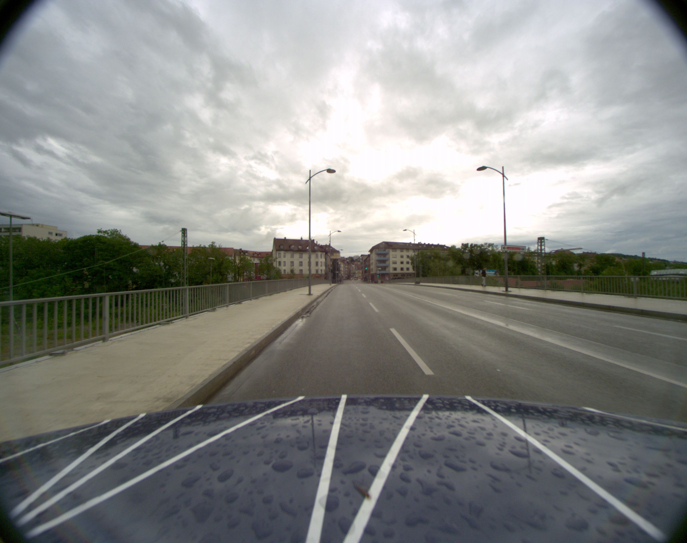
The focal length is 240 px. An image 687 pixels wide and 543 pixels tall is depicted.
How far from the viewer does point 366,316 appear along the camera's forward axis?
9084mm

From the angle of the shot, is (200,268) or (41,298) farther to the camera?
(200,268)

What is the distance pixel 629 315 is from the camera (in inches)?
344

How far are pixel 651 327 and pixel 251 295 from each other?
1454 cm

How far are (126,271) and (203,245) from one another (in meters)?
19.3

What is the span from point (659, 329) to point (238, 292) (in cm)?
1413

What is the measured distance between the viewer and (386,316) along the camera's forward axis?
29.3 ft

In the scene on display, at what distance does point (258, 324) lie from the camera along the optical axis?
24.4ft

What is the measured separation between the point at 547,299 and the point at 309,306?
1212cm

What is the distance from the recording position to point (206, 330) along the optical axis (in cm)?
661

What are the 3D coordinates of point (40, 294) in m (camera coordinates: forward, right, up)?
(45.94, -57.88, -3.91)

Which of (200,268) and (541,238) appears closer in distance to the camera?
(541,238)

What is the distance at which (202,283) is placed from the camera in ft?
201

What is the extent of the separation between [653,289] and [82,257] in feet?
273

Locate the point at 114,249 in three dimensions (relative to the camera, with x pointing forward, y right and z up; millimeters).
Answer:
(56441, -53790, 5668)

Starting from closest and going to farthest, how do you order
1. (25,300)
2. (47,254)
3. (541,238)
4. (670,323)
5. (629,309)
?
(670,323) < (629,309) < (541,238) < (25,300) < (47,254)

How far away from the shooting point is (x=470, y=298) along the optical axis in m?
14.6

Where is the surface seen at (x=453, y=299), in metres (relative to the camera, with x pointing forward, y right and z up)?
(14.27, 6.41, -1.49)

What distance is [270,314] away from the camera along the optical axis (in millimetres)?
9097

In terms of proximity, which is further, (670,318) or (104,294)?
(104,294)

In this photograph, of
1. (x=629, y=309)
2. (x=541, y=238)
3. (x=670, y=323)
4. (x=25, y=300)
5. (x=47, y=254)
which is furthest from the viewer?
(x=47, y=254)

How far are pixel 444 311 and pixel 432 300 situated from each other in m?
4.01

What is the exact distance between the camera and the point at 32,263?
52.4 meters
